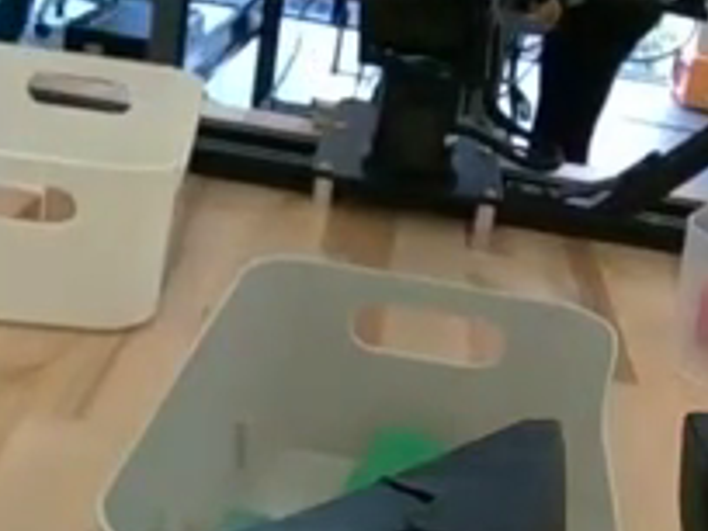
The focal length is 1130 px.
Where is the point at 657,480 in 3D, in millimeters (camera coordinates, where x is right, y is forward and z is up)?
(133, 476, -94)

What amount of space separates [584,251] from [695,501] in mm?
654

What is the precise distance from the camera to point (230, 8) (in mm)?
2968

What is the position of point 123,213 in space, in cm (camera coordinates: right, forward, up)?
(-9.8, 51.1, 2.3)

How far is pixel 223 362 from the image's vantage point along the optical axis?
0.394 m

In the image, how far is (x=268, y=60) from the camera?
2952 millimetres

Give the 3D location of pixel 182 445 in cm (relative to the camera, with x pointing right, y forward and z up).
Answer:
(-4.9, 34.1, -5.3)

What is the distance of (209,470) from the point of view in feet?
1.258

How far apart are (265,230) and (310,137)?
0.473 feet

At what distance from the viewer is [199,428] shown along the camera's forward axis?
36.1 cm

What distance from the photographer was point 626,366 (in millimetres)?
578

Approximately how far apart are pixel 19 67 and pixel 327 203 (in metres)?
0.201

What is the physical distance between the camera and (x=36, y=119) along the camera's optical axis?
0.672m

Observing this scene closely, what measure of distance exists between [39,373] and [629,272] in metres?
0.378

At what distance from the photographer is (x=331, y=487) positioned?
1.430 feet

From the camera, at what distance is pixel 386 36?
0.724m

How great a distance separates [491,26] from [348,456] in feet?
1.185

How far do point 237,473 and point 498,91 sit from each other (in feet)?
1.343
